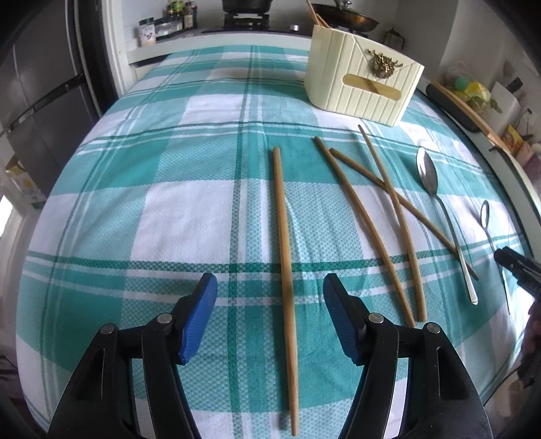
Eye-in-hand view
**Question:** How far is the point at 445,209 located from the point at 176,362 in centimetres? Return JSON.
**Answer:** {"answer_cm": 28.0}

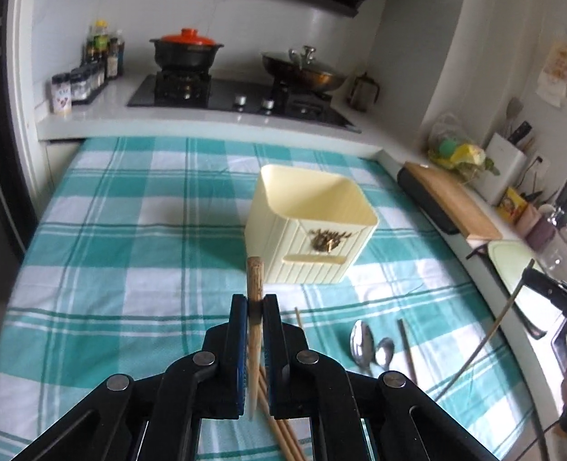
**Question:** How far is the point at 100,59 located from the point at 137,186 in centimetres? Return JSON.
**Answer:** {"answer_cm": 72.1}

